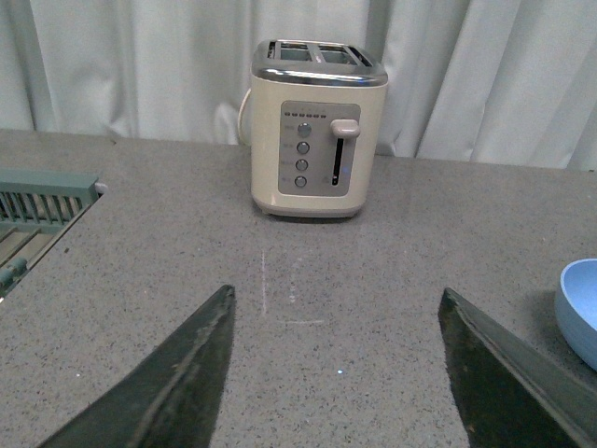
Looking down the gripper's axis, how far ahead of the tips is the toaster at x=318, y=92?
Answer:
Still 33 centimeters.
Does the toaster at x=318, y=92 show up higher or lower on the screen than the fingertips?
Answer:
In the 2D image, the toaster at x=318, y=92 appears higher than the fingertips.
